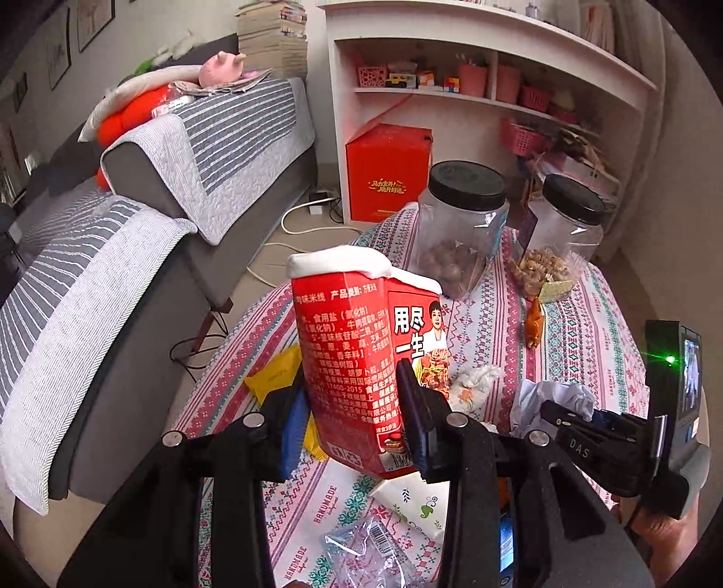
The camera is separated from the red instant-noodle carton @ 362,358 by 8.6cm.
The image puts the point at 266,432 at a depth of 7.4cm.
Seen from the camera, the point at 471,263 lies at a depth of 32.4cm.
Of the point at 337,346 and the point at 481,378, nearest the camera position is the point at 337,346.
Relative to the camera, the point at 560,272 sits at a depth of 30.7cm.
